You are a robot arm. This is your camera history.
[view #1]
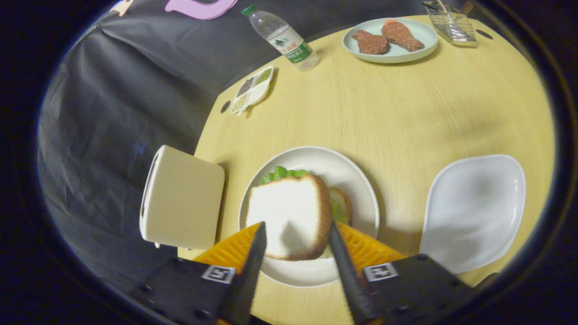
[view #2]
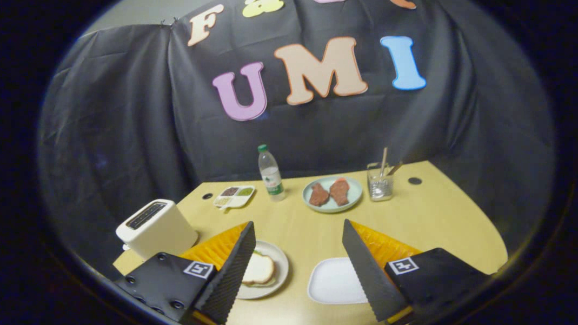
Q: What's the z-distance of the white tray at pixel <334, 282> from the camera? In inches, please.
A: 11 inches
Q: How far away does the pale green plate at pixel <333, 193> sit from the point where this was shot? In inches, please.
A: 23 inches
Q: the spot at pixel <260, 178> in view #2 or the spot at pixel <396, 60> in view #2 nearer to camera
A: the spot at pixel <396, 60> in view #2
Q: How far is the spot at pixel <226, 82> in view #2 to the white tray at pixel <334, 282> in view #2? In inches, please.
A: 37 inches
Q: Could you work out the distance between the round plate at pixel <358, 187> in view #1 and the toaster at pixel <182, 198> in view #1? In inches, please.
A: 12 inches
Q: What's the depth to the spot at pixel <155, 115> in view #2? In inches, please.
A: 31 inches
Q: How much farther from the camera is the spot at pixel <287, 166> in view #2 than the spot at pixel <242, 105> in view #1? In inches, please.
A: 16 inches
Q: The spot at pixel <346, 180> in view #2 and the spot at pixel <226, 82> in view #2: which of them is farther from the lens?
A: the spot at pixel <226, 82> in view #2
